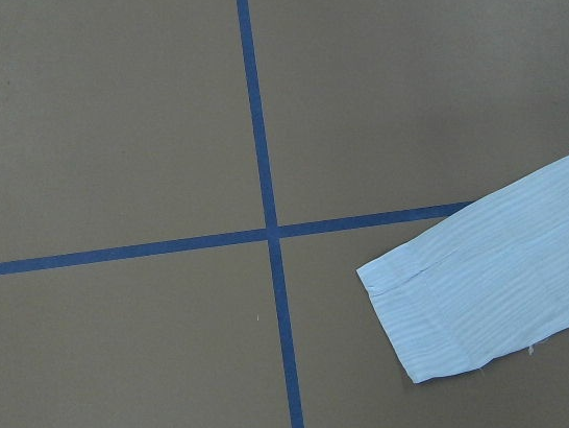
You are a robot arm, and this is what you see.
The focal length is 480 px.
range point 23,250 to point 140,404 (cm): 15.7
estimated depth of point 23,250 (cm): 39.3
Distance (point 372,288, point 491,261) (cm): 10.0
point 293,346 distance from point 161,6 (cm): 30.9
